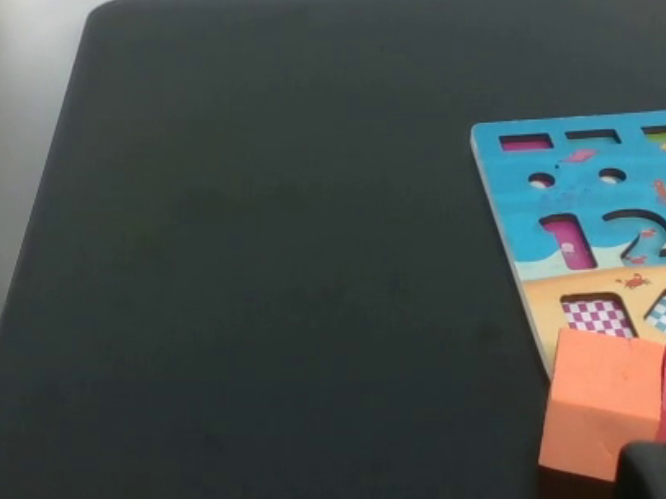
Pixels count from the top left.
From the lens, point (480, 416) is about 35 cm away.
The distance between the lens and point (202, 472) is 33 cm.
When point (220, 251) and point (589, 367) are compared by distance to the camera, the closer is point (589, 367).
